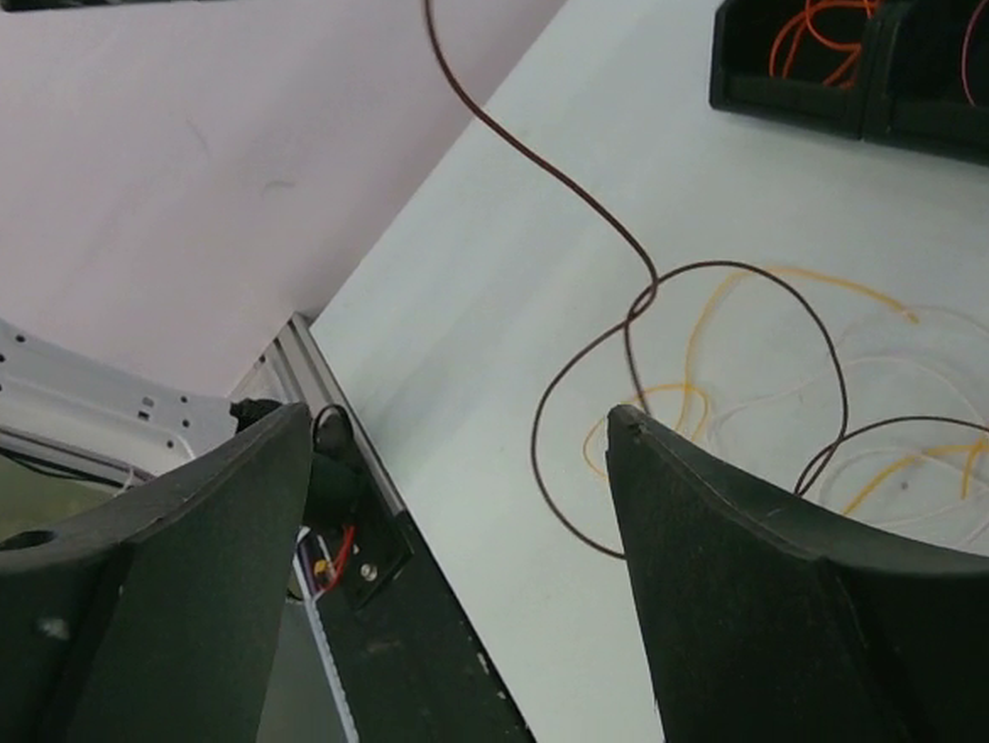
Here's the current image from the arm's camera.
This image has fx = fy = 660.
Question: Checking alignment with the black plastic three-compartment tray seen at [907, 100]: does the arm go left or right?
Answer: right

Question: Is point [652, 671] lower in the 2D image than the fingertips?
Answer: yes

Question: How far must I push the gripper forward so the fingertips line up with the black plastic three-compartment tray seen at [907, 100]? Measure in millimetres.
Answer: ~256 mm

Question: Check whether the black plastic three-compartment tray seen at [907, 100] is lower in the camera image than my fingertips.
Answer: no

